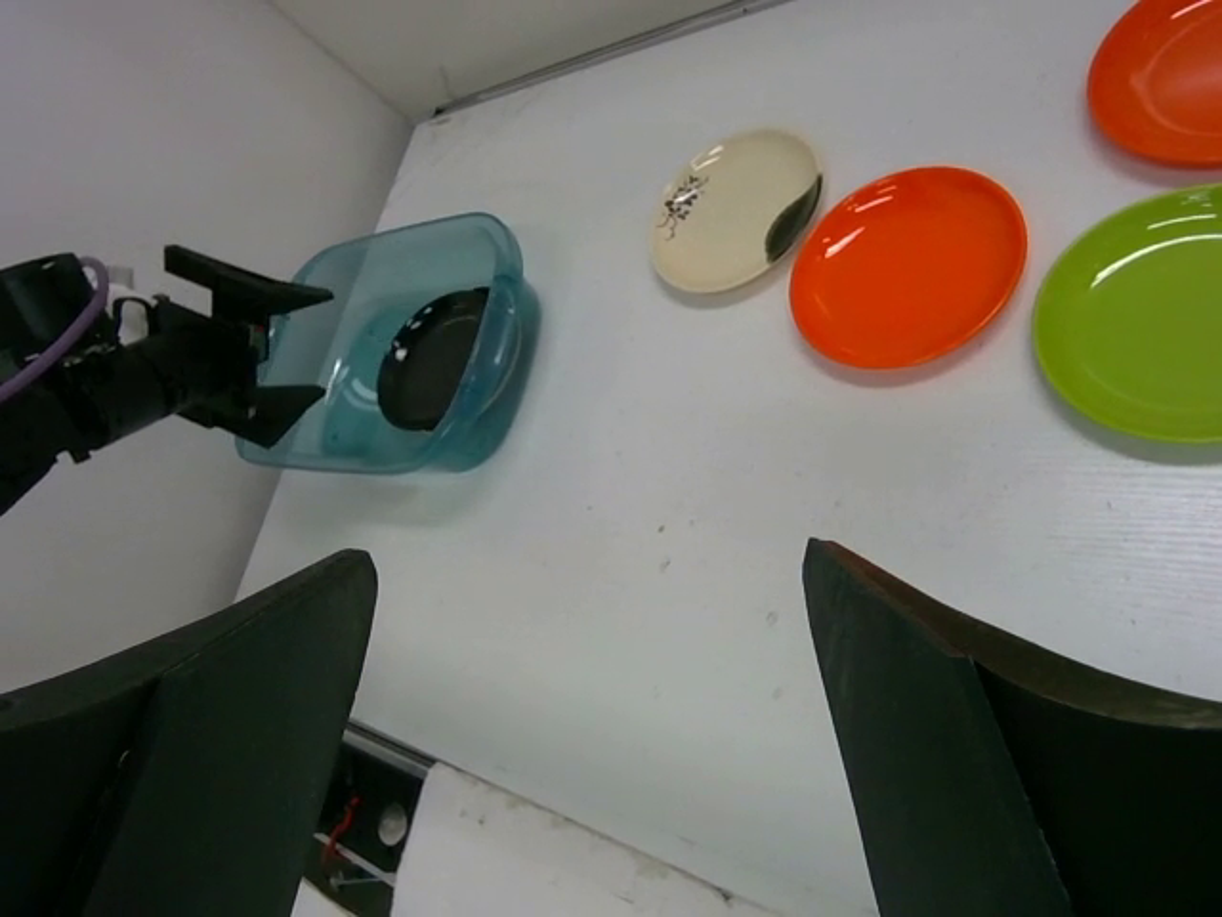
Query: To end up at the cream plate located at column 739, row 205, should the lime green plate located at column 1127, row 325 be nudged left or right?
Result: left
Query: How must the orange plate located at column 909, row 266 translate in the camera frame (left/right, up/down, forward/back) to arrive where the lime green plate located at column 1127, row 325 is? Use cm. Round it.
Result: 9cm to the right, 6cm down, 9cm back
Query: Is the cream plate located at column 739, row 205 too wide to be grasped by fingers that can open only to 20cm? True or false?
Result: false
